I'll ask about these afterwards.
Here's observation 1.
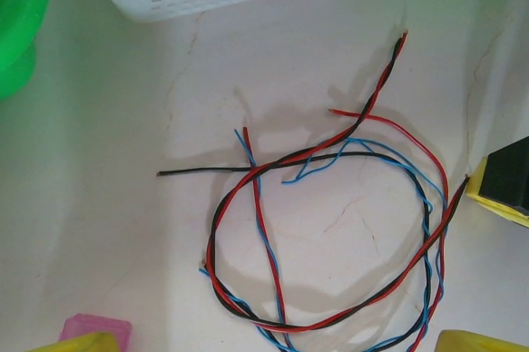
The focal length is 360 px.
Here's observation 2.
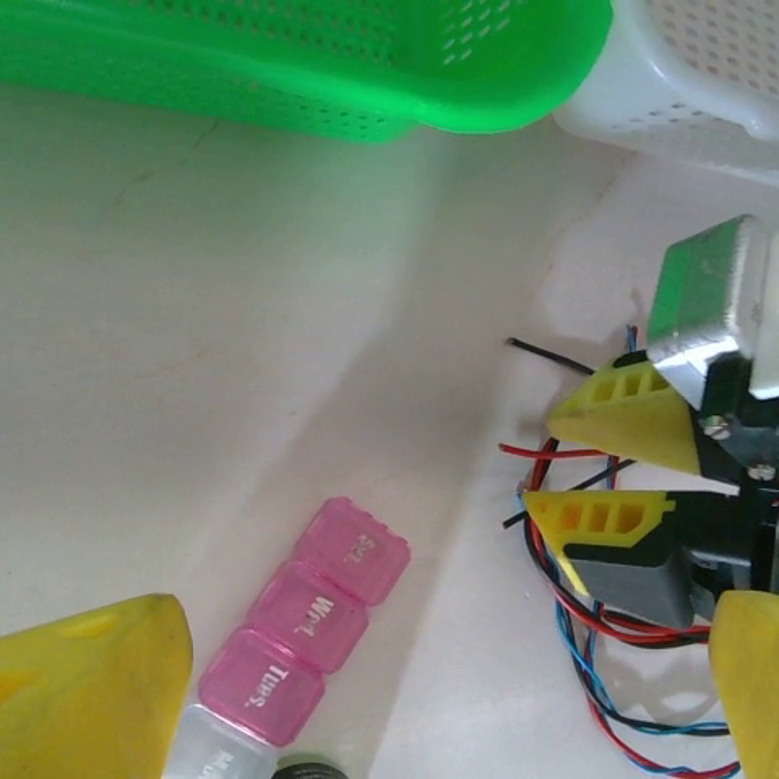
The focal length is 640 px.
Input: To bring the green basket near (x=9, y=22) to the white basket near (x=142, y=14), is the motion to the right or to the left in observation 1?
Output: right
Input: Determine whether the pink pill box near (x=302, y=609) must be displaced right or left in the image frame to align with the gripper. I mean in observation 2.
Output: right
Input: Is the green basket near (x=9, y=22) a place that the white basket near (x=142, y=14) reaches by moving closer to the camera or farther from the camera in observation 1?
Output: closer
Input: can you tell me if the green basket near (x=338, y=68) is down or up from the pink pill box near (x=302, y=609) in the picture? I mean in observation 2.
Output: up
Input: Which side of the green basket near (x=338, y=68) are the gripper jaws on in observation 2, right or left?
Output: right
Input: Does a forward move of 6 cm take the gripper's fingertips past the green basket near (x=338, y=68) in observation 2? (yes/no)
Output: no
